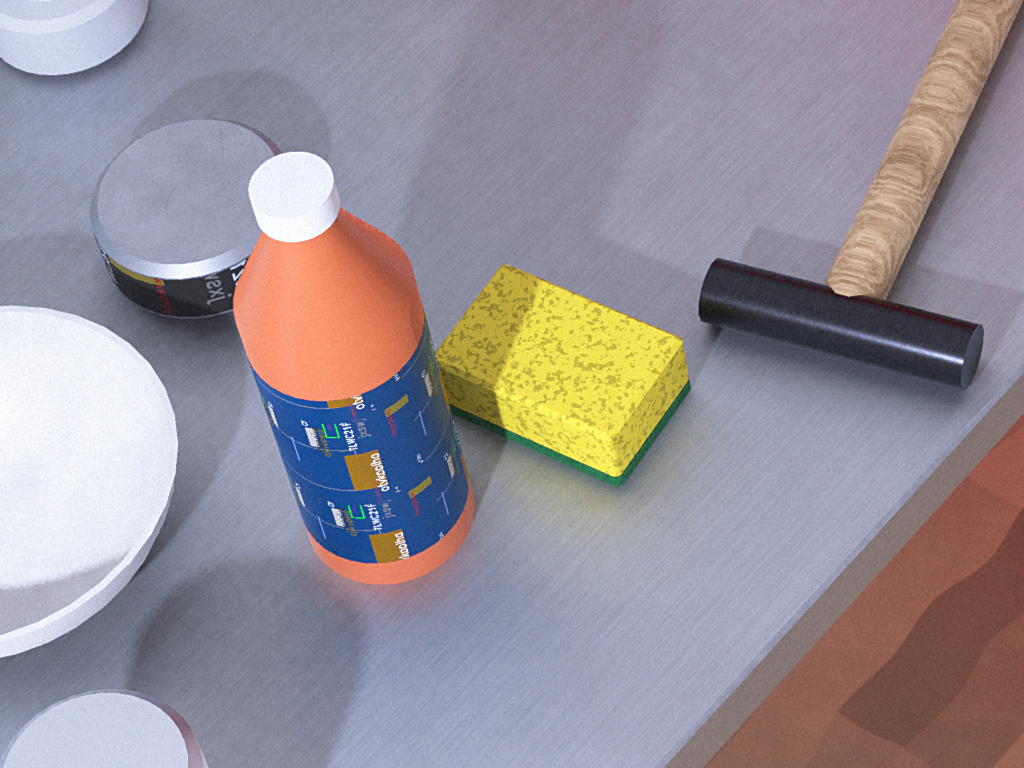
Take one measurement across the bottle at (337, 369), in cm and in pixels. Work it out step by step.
Real size ≈ 6.6 cm
Edges: (259, 391), (432, 343)
Size in pixels = √((432 - 259)² + (391 - 343)²) = 180 px
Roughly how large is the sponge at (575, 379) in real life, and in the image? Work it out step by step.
Real size ≈ 9.1 cm
Edges: (455, 326), (667, 420)
Size in pixels = √((667 - 455)² + (420 - 326)²) = 232 px
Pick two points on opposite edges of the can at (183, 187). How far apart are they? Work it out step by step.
Real size ≈ 8.6 cm
Edges: (150, 311), (202, 118)
Size in pixels = √((202 - 150)² + (311 - 118)²) = 200 px
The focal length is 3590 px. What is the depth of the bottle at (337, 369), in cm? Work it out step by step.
Depth = focal length · real size / size in pixels = 3590 · 6.6 / 180 = 131.6 cm
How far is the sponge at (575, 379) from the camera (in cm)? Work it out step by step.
Depth = focal length · real size / size in pixels = 3590 · 9.1 / 232 = 140.8 cm
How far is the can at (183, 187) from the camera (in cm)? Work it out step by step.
Depth = focal length · real size / size in pixels = 3590 · 8.6 / 200 = 154.4 cm
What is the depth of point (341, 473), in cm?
133.2
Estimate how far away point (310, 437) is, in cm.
131.7
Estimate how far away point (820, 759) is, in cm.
218.2
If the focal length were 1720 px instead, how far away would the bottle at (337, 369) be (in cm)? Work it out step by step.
Depth = focal length · real size / size in pixels = 1720 · 6.6 / 180 = 63.1 cm
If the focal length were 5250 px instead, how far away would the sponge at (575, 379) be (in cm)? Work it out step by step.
Depth = focal length · real size / size in pixels = 5250 · 9.1 / 232 = 205.9 cm
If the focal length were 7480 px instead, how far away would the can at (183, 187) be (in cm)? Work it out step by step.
Depth = focal length · real size / size in pixels = 7480 · 8.6 / 200 = 321.6 cm
